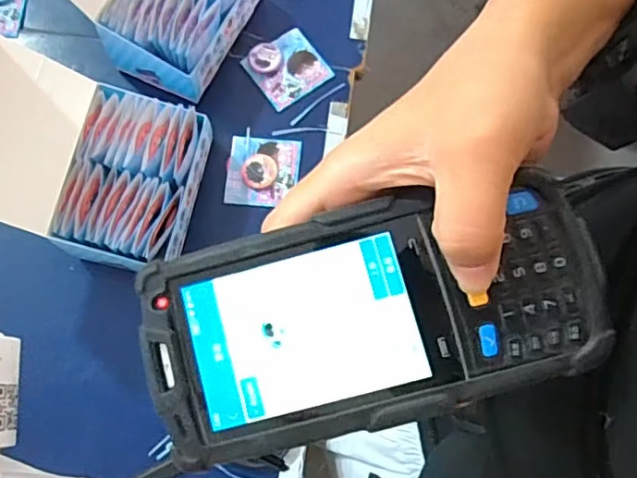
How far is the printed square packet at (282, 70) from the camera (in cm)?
58.4
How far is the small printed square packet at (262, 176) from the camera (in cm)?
55.7
